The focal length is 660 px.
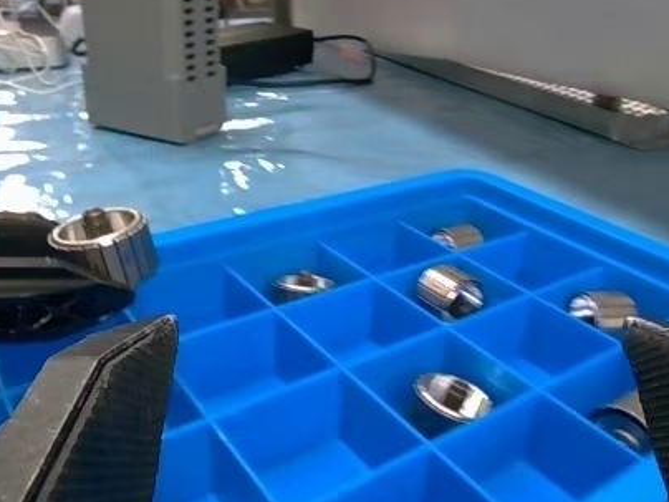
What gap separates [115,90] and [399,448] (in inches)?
20.46

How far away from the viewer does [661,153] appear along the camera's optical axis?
67.4cm

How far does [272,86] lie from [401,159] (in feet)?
0.98

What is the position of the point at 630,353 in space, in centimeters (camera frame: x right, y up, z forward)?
(4.6, -1.6, 10.1)

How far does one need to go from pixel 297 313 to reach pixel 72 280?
4.17 inches

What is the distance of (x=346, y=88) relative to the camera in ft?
2.85

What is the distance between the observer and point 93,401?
7.1 cm

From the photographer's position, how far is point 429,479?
8.45 inches

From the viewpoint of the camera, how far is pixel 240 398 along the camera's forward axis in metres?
0.27

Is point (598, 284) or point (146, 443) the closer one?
point (146, 443)

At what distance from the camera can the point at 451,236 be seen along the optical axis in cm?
37.5

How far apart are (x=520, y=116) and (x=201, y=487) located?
25.87 inches

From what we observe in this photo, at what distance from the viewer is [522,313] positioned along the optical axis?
1.014 feet

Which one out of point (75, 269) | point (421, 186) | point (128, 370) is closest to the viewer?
point (128, 370)

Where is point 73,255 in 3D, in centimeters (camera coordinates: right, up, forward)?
(-8.7, -0.2, 22.0)

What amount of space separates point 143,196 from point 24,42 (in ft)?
1.66

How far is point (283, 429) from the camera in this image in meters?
0.24

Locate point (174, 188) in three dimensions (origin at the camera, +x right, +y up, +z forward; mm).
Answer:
(-129, 50, 533)

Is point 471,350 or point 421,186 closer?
point 471,350

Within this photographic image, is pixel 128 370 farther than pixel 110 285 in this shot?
No

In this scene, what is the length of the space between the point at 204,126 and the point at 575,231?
0.40m

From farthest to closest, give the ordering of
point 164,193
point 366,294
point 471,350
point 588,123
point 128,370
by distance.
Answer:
point 588,123 → point 164,193 → point 366,294 → point 471,350 → point 128,370

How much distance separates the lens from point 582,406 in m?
0.26
